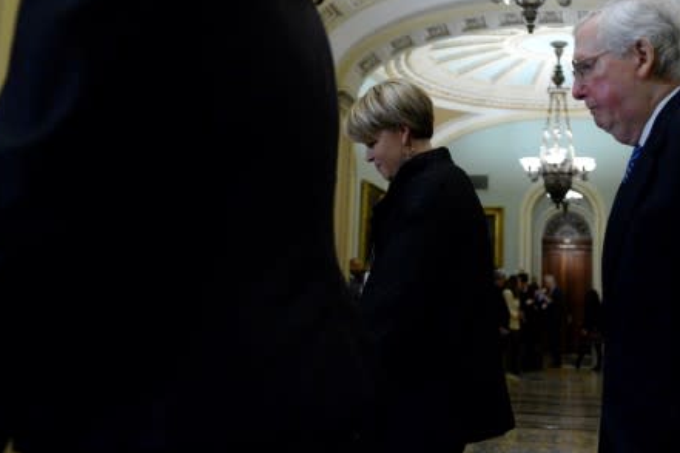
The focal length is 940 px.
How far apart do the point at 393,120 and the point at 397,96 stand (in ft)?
0.23

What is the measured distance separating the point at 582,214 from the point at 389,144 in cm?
1818

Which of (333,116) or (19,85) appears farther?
(333,116)

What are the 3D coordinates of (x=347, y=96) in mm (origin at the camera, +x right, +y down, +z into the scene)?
(92, -1456, 10486)

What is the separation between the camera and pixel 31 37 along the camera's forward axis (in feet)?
2.61

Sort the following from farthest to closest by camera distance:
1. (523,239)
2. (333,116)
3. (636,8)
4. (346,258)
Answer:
(523,239), (346,258), (636,8), (333,116)

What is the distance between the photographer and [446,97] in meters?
16.6

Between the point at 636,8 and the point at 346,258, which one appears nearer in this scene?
the point at 636,8

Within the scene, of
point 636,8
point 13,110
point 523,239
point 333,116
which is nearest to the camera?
point 13,110

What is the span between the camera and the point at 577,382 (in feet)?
43.1

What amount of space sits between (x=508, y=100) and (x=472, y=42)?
115 inches

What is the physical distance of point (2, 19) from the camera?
4.76 m

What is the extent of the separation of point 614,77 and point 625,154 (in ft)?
55.9

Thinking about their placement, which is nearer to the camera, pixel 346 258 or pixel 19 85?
pixel 19 85

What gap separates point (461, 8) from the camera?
1040 cm

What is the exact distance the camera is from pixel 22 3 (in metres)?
0.83

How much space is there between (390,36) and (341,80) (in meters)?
0.77

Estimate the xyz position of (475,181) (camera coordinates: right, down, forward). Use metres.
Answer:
(2.60, -0.87, 17.86)

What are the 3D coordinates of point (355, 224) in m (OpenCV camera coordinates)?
(0.25, -0.04, 14.60)

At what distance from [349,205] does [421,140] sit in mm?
8882

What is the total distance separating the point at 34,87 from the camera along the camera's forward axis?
784 mm

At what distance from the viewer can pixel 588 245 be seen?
65.3 ft

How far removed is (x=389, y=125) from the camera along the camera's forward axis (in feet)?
7.83
